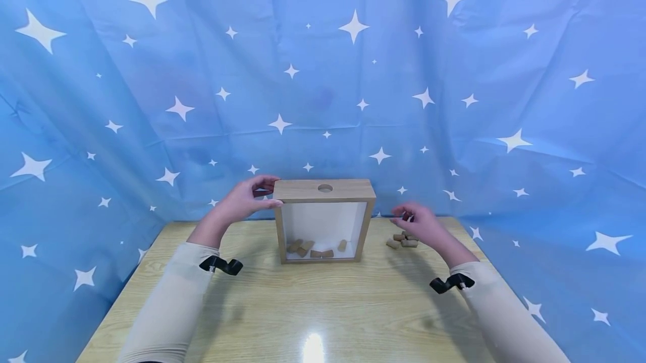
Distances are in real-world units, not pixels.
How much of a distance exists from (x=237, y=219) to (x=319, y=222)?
25.7 cm

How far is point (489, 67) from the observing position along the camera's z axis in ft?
1.52

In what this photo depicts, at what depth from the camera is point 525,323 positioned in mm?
462

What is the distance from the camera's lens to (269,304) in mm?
572

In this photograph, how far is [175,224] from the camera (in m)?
0.79

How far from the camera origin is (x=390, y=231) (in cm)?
77.9

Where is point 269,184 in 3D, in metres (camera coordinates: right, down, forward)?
(-0.111, 0.007, 0.568)

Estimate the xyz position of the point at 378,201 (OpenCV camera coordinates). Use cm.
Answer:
(20.9, 7.7, 80.7)

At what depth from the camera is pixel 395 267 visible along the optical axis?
670 mm

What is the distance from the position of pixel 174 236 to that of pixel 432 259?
778 millimetres

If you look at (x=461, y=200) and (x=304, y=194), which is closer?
(x=304, y=194)

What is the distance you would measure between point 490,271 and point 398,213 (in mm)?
223

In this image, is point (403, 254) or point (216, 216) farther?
point (403, 254)

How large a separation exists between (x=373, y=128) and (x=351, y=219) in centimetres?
28.5

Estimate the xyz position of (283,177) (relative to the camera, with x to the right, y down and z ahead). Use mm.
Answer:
(-100, -15, 723)

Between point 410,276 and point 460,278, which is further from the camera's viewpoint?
point 410,276

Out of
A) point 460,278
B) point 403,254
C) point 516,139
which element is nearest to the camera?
point 460,278

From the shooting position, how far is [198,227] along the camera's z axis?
0.46 metres

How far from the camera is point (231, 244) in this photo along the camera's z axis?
720mm

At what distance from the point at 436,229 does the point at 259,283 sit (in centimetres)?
45.3

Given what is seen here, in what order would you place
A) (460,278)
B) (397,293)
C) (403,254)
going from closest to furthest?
1. (460,278)
2. (397,293)
3. (403,254)

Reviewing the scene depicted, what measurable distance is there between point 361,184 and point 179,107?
0.47 m

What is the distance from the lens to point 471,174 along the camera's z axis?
644mm
